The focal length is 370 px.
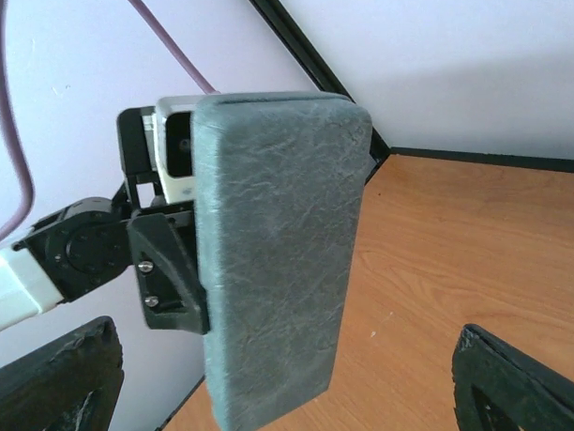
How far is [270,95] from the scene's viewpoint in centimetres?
13.0

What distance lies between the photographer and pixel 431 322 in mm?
420

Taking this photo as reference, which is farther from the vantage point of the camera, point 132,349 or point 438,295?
point 132,349

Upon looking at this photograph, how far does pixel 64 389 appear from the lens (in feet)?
0.24

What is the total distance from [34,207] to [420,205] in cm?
57.7

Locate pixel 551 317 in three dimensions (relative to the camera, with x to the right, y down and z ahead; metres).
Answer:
(0.247, 0.095, 0.343)

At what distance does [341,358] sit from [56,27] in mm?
589

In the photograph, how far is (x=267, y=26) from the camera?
2.041 ft

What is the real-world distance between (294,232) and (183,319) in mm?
76

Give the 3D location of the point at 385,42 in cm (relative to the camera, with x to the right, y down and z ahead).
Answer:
(13.8, -24.0, 50.6)

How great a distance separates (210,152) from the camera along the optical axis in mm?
113

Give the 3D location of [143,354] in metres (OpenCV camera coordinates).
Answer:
(-0.259, 0.249, 0.655)

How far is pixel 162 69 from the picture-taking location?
56.9 centimetres

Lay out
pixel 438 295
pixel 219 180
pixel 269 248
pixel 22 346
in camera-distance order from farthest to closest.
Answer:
pixel 22 346 → pixel 438 295 → pixel 269 248 → pixel 219 180

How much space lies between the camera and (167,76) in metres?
0.57

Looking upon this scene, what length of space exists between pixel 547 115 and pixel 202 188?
17.82 inches

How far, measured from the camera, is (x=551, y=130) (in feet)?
1.41

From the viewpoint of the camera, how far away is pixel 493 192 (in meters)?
0.48

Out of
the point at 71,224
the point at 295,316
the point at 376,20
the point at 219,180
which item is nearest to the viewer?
the point at 219,180

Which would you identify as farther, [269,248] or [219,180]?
[269,248]

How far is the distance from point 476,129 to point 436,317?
277 mm

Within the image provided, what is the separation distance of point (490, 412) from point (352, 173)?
8.8 centimetres

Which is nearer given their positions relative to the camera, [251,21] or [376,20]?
[376,20]
